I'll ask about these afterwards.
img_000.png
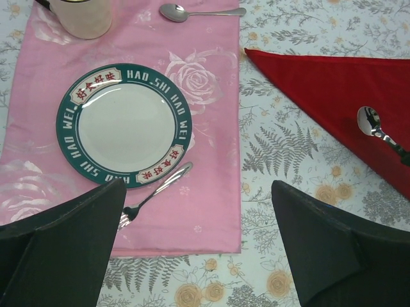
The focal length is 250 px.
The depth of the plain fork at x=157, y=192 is 38.5 cm.
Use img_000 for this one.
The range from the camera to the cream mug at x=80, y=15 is 36.6 cm.
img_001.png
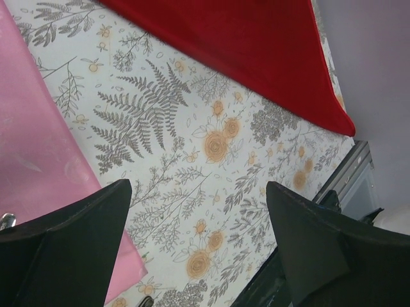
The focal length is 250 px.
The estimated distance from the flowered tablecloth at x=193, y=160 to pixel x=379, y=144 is 54.6 cm.
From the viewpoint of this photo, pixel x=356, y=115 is 62.3 cm away.
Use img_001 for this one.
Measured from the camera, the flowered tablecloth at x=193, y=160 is 34.7 cm away.
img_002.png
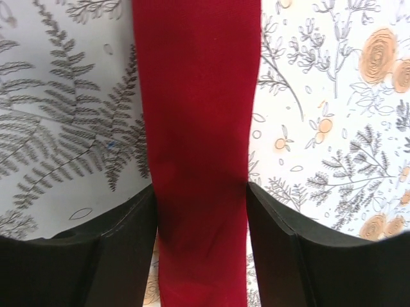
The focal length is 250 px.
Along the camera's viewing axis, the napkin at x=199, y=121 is 13.0 cm out.
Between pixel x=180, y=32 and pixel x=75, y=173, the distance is 8.9 cm.
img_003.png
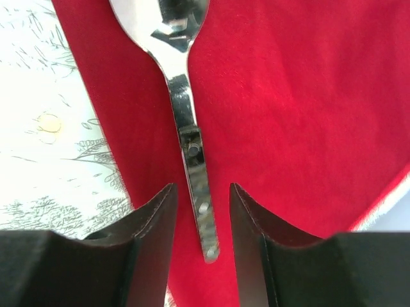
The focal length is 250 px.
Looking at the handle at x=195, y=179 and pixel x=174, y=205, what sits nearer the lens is pixel x=174, y=205.
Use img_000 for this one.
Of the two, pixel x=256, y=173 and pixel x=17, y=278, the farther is pixel x=256, y=173.
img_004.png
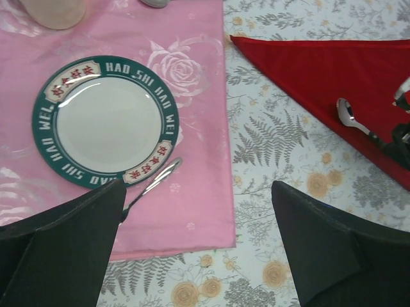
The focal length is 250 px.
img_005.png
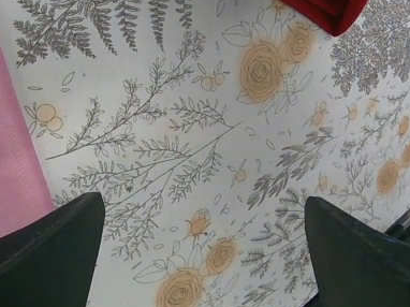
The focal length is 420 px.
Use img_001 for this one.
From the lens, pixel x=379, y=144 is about 63.2 cm away.
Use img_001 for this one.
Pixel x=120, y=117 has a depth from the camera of 28.7 cm.
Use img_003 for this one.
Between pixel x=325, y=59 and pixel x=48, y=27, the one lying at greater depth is pixel x=325, y=59.
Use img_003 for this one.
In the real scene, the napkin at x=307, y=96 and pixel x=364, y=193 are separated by 12.4 cm, point to point.
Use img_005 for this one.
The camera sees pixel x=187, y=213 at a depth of 29.5 cm.
